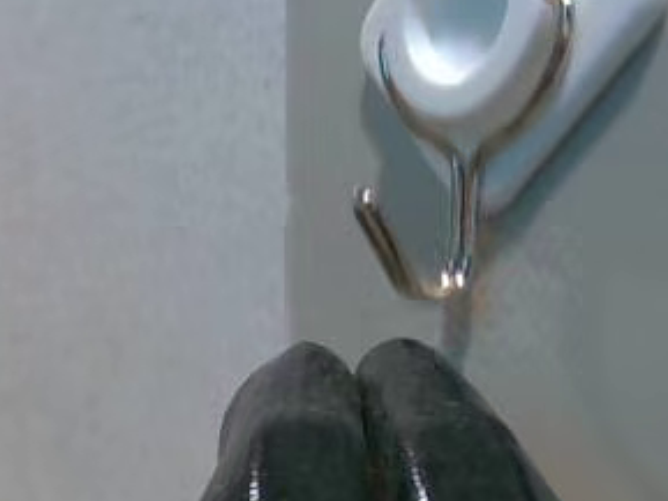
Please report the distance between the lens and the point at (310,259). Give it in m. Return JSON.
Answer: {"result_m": 0.152}
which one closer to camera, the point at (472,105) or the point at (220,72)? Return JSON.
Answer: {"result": "point at (472,105)"}
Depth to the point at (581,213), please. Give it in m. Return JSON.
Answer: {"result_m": 0.107}
